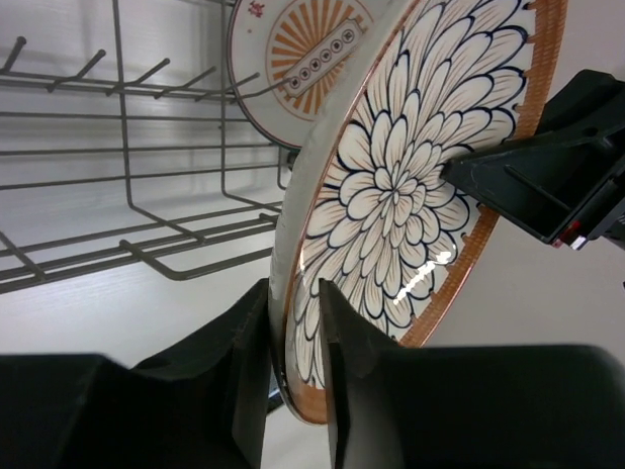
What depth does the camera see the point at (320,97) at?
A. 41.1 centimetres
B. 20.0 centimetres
A.
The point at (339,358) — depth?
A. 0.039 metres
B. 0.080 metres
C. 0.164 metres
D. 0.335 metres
B.
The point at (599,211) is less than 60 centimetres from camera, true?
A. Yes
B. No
A.
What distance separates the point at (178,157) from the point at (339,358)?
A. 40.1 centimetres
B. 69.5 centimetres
A.
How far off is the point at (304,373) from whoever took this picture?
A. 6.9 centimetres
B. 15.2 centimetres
B.
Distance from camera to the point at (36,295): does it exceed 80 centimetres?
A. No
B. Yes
A.
